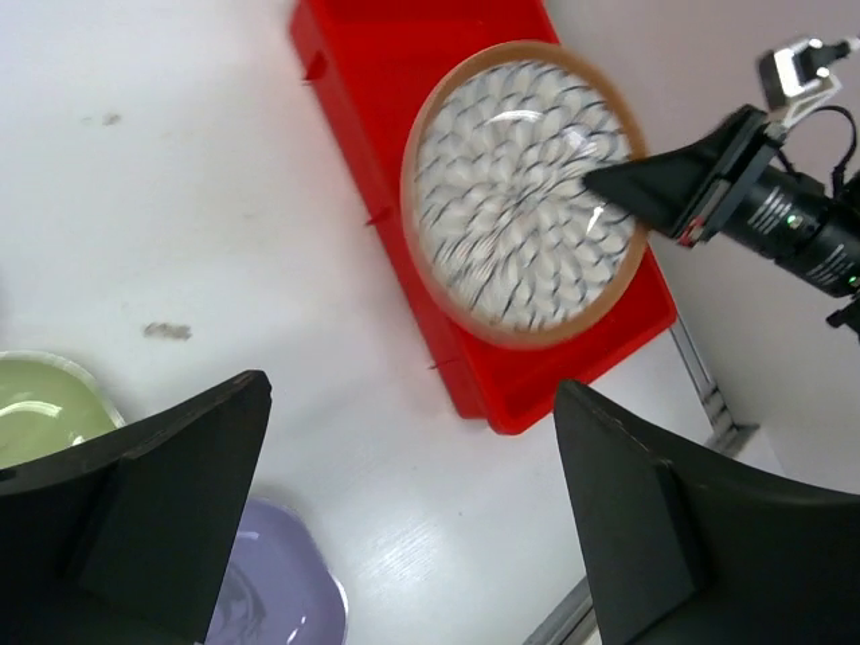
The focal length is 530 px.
Q: Q: how far are the fingertips from the lilac dish near (282, 597)? Tell me briefly.
A: Looks like 31.1 centimeters.
Q: Q: how far are the fingertips from the green dish near (55, 409)? Tell me briefly.
A: Looks like 30.1 centimeters.
